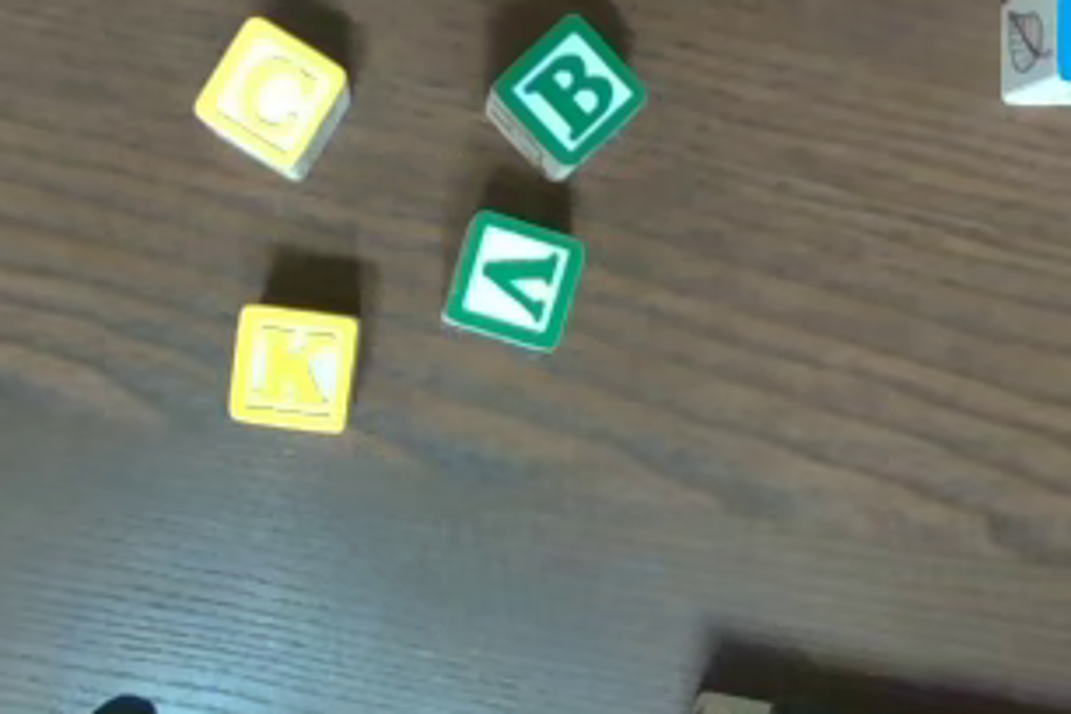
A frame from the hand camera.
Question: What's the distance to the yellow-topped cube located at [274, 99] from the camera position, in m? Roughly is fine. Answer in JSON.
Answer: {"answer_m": 0.29}

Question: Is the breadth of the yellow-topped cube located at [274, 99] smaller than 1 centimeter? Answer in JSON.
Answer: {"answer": false}

